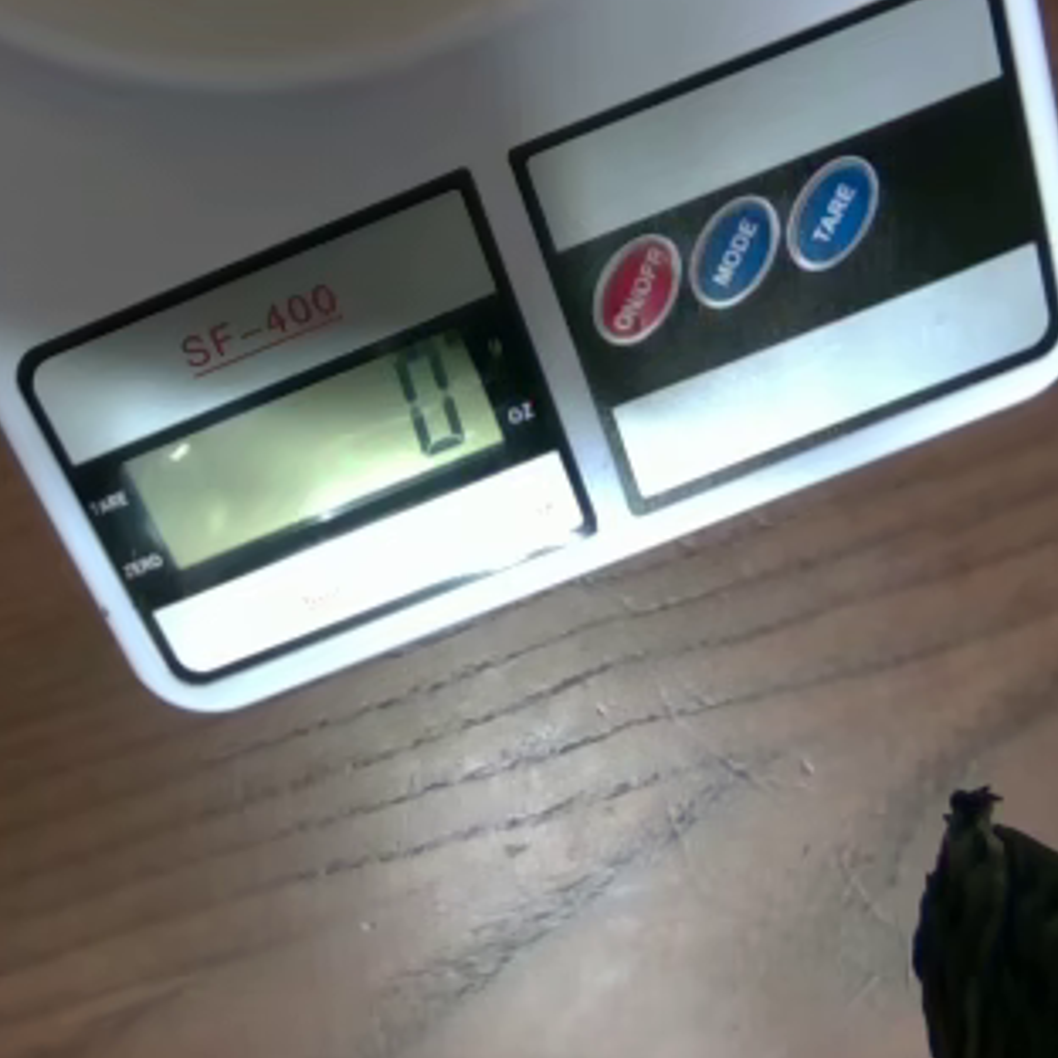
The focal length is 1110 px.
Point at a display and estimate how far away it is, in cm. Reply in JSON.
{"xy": [395, 418], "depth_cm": 15.7}
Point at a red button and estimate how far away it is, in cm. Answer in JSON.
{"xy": [635, 286], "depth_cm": 15.3}
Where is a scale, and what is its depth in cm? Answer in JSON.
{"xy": [449, 286], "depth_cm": 15.2}
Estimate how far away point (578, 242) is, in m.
0.151
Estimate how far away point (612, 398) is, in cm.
15.8
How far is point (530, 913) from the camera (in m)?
0.195
